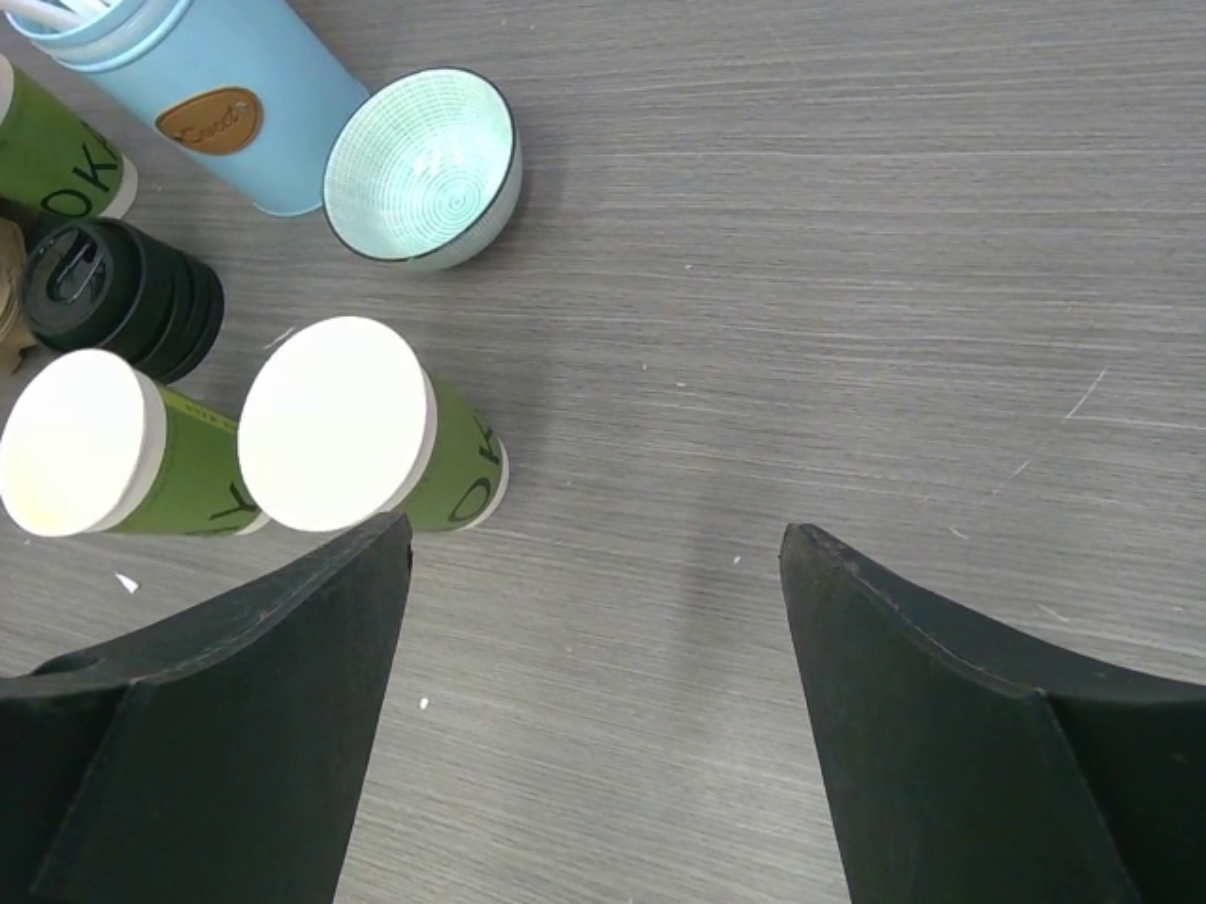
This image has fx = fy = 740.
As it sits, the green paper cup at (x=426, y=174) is 5.9 centimeters tall.
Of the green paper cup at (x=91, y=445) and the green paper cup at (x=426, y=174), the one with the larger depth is the green paper cup at (x=426, y=174).
